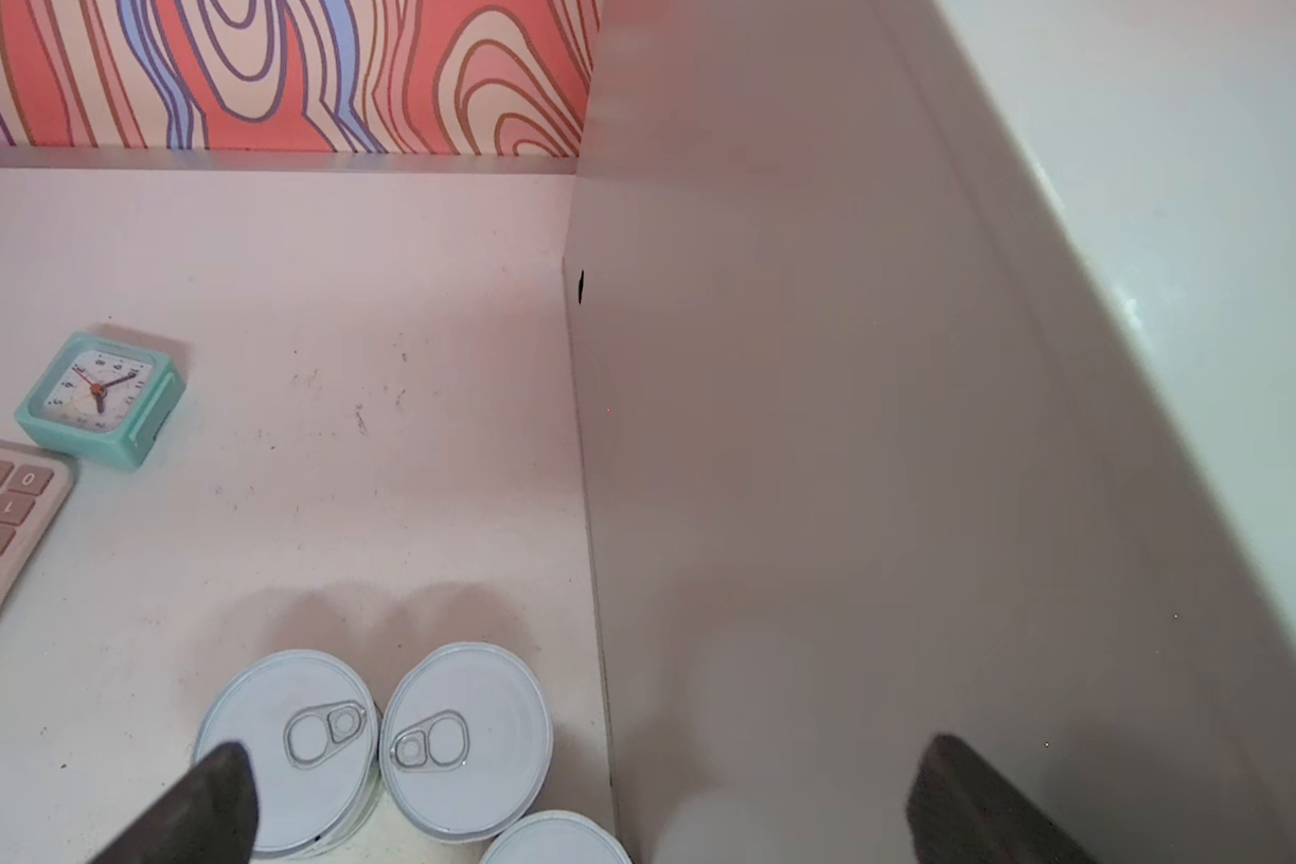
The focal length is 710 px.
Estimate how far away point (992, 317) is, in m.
0.098
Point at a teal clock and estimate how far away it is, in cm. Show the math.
Location: (100, 403)
Edges: (47, 368), (157, 431)
Span in pixels = sqrt((157 - 47)**2 + (431 - 368)**2) = 127 px
Physical span ~ 7.1 cm
Distance from the camera = focal length * physical span / span in pixels = 710 * 7.1 / 127 = 39.7 cm
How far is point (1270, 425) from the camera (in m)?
0.076
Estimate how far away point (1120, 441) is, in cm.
8.0
